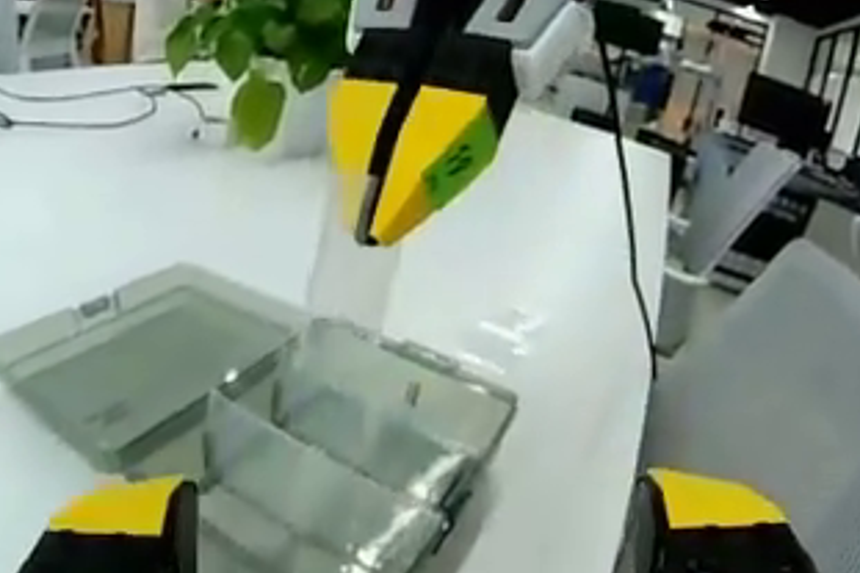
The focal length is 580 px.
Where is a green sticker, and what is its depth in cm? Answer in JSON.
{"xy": [468, 159], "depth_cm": 16.2}
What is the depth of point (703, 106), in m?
4.430
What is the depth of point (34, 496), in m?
0.199
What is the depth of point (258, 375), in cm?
27.1
